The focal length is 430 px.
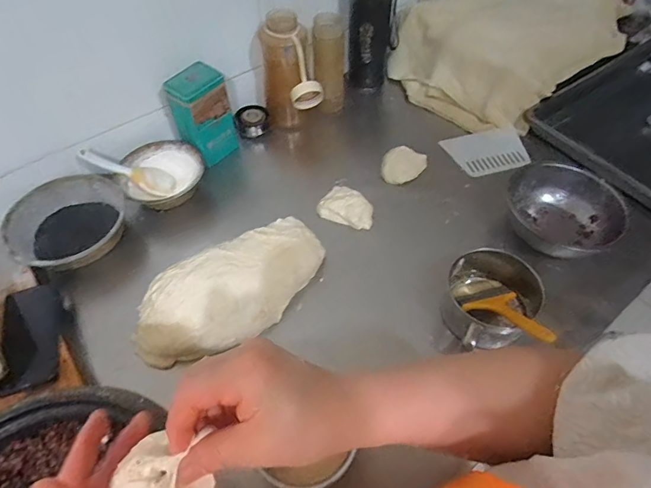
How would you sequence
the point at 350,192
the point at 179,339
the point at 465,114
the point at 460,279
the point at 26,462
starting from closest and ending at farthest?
the point at 26,462 < the point at 179,339 < the point at 460,279 < the point at 350,192 < the point at 465,114

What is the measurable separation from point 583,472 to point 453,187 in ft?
2.068

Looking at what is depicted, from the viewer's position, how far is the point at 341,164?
1.009m

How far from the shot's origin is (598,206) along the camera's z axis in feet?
2.331

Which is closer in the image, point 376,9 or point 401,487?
point 401,487

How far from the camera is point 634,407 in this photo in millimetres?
249

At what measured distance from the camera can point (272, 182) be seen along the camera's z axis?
966mm

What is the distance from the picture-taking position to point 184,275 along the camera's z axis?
0.667 meters

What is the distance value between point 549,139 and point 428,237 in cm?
30.8

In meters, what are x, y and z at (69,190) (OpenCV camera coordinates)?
(-0.457, -0.094, 0.762)

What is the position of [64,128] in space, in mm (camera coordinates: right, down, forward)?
(-474, -210, 776)

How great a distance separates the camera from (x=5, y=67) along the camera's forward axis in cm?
70.9

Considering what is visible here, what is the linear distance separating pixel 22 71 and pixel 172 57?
0.813ft

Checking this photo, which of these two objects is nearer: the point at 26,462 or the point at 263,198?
the point at 26,462

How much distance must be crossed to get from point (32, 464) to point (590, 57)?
109.3 centimetres

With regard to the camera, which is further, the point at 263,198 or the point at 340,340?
the point at 263,198

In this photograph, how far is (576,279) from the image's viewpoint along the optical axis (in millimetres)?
695

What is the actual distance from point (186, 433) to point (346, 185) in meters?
0.604

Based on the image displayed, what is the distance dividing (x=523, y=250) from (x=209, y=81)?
0.619m

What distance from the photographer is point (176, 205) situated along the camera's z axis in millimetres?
817

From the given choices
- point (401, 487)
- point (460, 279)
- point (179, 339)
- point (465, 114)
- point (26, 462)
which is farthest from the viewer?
point (465, 114)

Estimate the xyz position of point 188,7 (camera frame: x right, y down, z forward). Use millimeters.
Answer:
(-250, -430, 775)

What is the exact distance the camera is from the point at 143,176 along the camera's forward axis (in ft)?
2.592
